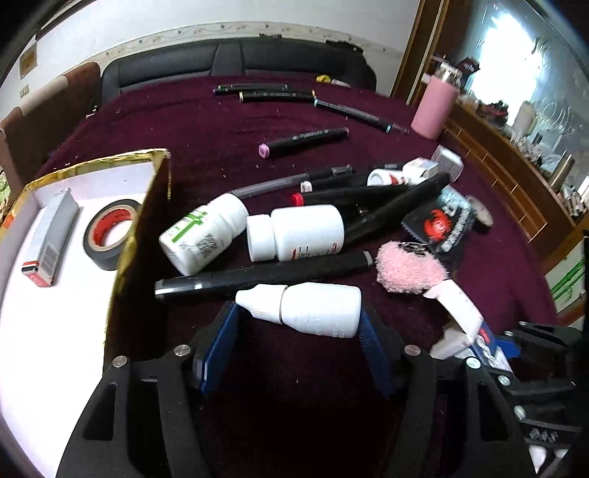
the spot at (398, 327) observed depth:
13.8 cm
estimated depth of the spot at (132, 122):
26.0 cm
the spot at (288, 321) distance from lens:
11.3 cm
